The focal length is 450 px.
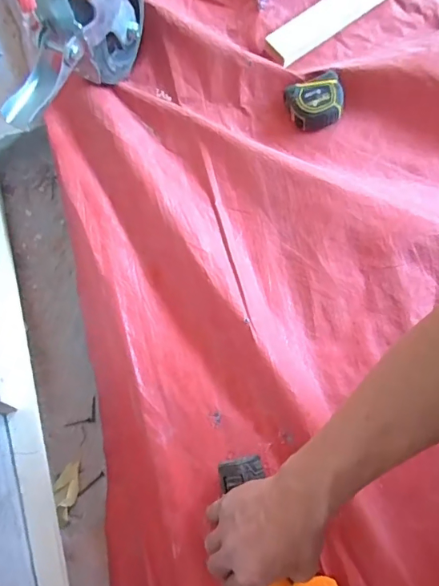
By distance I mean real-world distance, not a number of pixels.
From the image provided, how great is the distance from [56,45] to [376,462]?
577 millimetres

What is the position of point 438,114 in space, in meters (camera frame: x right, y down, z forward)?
(0.296, -0.238, 0.636)

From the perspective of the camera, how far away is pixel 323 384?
1.785 ft

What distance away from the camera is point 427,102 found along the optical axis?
0.636 metres

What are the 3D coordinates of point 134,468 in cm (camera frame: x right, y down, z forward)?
(-10.5, 22.0, 53.9)

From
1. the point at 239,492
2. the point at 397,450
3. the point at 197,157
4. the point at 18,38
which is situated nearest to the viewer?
the point at 397,450

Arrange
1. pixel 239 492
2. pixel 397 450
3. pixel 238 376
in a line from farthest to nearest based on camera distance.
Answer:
pixel 238 376
pixel 239 492
pixel 397 450

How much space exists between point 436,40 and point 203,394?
57.8 cm

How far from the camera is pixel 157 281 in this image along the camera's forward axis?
1.924 ft

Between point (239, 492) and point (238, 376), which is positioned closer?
point (239, 492)

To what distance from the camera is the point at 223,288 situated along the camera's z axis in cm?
55.5

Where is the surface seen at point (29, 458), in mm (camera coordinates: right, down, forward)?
(-230, 200, 521)

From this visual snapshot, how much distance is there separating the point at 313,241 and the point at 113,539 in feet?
1.500

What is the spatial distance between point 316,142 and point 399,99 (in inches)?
4.75

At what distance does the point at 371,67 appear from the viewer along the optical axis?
64.4cm

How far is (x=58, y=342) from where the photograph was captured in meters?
0.626

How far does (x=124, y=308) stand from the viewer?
56.5 centimetres

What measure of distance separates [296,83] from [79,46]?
0.955 feet

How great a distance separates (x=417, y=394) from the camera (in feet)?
1.135

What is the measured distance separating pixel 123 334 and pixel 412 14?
25.17 inches

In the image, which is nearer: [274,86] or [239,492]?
[239,492]

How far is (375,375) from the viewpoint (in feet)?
1.204

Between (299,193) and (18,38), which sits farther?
(18,38)
